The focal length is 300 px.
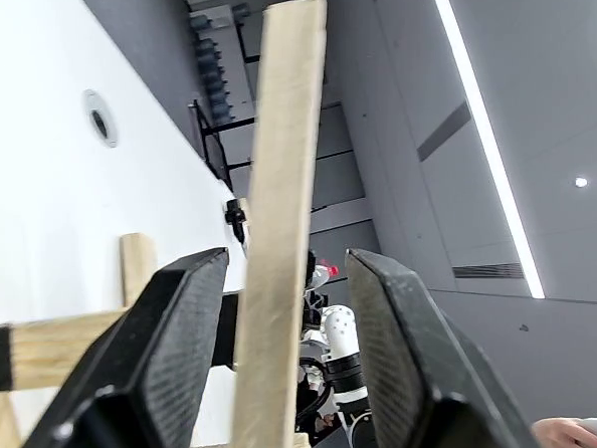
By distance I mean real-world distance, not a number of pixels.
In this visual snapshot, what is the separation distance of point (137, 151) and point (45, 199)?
8.23 inches

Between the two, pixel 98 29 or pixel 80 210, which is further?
pixel 98 29

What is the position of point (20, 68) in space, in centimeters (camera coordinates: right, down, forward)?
(-21.5, -12.0, 23.7)

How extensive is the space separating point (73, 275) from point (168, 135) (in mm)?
405

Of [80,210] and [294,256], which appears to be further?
[80,210]

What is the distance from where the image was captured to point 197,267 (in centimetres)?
7.5

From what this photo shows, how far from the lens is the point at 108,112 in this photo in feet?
1.208

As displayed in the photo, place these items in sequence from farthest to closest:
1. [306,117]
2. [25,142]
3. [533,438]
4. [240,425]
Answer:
[25,142] > [306,117] > [240,425] > [533,438]

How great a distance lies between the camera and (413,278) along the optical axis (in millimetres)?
69

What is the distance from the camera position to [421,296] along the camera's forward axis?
0.211ft

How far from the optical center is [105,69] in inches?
15.22

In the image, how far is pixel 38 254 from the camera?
0.684 ft

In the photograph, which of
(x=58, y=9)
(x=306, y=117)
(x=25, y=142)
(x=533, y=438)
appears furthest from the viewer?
(x=58, y=9)

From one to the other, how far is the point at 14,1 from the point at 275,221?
1.054ft

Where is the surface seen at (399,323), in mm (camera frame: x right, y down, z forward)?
(20, 20, 59)

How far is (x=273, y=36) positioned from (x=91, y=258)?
249 millimetres

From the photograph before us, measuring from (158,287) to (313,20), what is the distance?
4.28 inches

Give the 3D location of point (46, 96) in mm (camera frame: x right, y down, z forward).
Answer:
(-214, -108, 262)

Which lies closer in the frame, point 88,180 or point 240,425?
point 240,425

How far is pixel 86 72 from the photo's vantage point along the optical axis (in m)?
0.340

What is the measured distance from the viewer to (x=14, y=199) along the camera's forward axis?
0.201 meters

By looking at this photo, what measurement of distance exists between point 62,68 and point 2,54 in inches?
3.14

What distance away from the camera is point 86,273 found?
254mm
